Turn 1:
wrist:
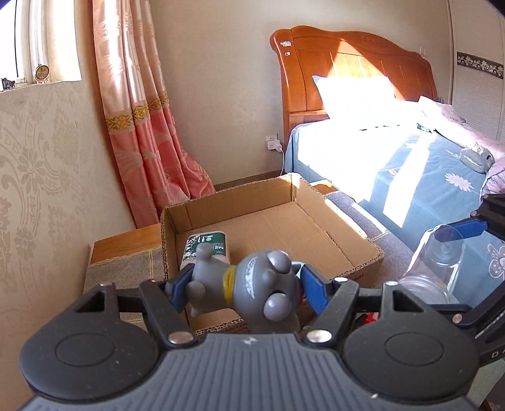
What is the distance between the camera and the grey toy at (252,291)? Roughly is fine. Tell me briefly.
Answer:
5 inches, roughly.
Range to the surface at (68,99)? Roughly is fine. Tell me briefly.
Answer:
Maybe 15 inches.
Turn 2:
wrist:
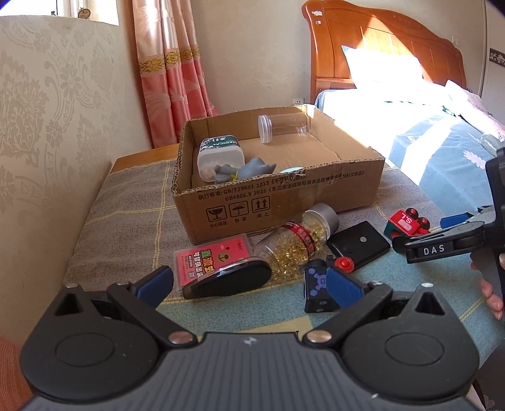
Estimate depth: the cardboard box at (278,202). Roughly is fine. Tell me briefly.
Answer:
Depth: 10 inches.
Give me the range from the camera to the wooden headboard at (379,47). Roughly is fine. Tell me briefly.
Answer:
About 43 inches.
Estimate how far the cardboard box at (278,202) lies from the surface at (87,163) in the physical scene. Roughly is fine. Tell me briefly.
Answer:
14 inches or so.
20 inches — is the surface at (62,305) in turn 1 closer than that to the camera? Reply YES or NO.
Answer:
YES
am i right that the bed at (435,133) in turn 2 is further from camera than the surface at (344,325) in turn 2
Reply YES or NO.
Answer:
YES
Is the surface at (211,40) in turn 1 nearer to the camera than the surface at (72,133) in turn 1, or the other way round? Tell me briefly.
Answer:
It looks like the surface at (72,133) in turn 1 is nearer.
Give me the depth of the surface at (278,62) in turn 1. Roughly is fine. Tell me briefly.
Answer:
About 49 inches.
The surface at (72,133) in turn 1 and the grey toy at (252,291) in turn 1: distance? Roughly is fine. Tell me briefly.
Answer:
Around 22 inches.
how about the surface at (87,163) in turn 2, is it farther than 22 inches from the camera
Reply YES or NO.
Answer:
NO
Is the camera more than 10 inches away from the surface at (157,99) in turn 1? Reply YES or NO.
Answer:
YES
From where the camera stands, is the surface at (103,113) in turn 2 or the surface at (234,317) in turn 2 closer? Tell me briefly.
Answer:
I'd say the surface at (234,317) in turn 2.
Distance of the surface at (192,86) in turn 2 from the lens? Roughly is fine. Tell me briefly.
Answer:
That's 36 inches.
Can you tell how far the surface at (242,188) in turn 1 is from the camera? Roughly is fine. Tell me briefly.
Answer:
About 16 inches.
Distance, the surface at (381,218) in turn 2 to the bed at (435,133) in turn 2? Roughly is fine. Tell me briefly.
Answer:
Roughly 35 inches in a straight line.
